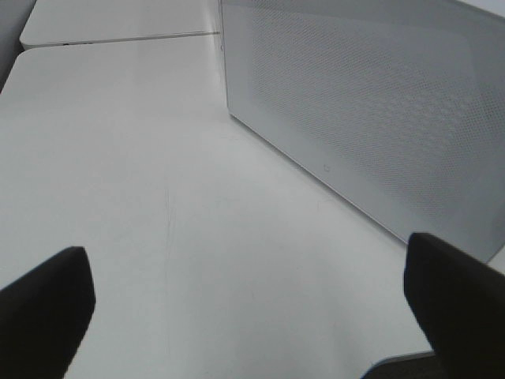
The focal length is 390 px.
> Horizontal and vertical move so the jaws point at the white microwave located at (x=379, y=94)? Reply in plain English.
Along its own axes, the gripper should go toward the white microwave located at (x=379, y=94) by 11 centimetres right and 2 centimetres up.
> How far from the camera would you say the white microwave located at (x=379, y=94) is? Reply in plain English.
The camera is separated from the white microwave located at (x=379, y=94) by 32 centimetres.
